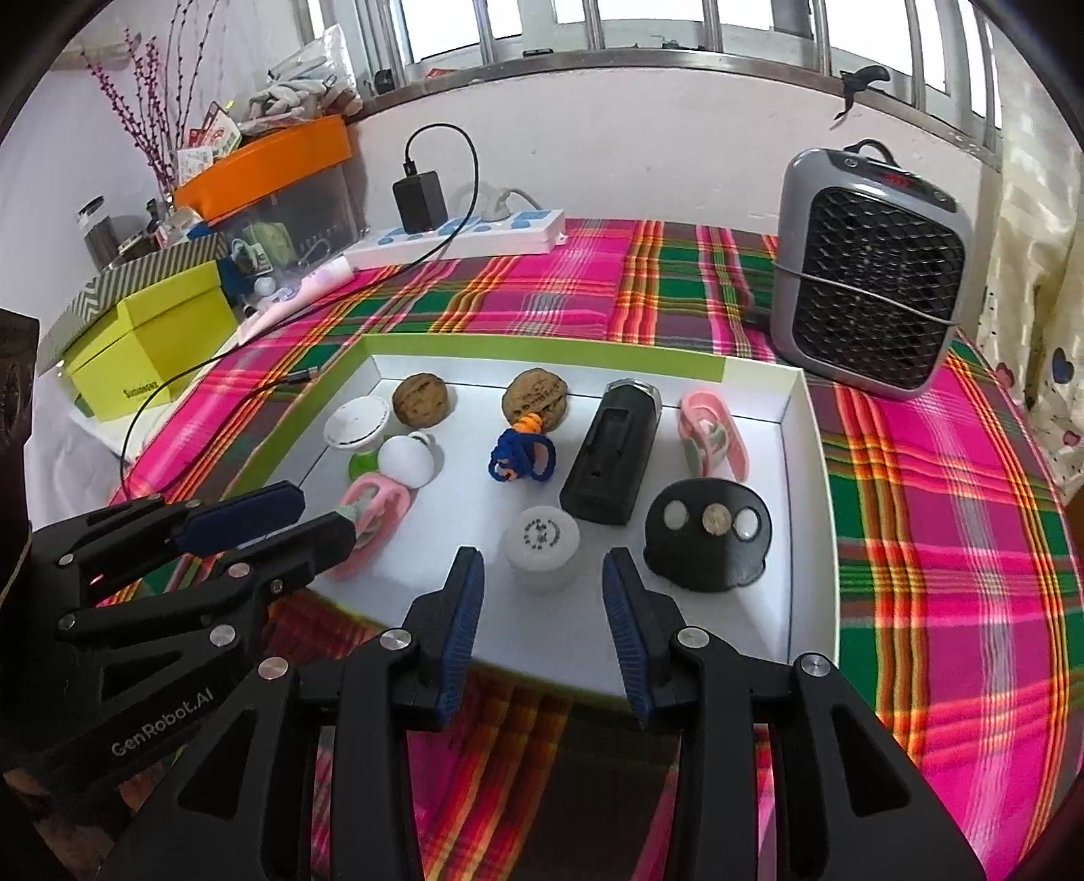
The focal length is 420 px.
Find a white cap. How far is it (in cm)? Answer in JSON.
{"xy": [542, 543], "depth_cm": 14.0}
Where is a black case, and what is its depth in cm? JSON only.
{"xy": [611, 450], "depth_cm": 16.1}
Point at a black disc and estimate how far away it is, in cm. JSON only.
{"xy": [708, 532], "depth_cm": 13.0}
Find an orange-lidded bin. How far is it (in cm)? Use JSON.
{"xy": [270, 163], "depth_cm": 32.7}
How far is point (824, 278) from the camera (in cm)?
15.9
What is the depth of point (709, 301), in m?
0.269
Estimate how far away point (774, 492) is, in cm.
15.7
